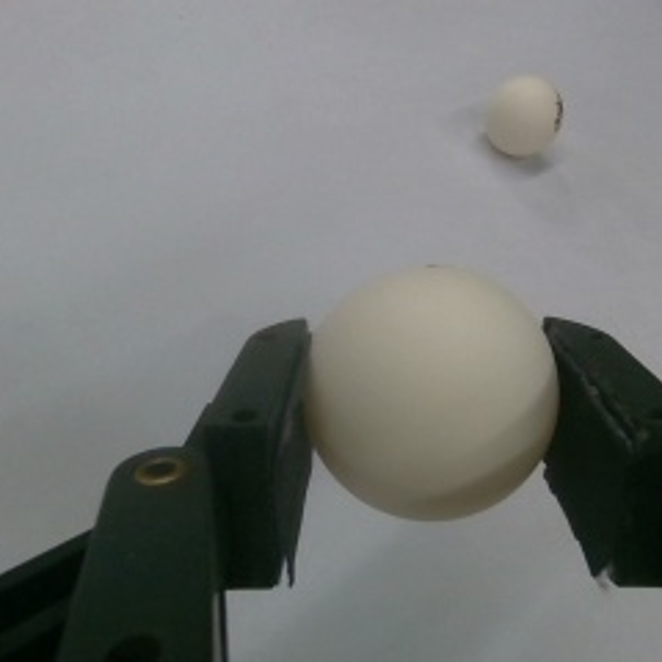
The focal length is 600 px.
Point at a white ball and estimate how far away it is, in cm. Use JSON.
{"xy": [522, 122], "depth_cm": 29.6}
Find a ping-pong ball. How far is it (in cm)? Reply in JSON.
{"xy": [428, 373], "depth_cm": 7.5}
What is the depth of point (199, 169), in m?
0.27
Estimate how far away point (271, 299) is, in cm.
23.3
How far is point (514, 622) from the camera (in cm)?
18.1
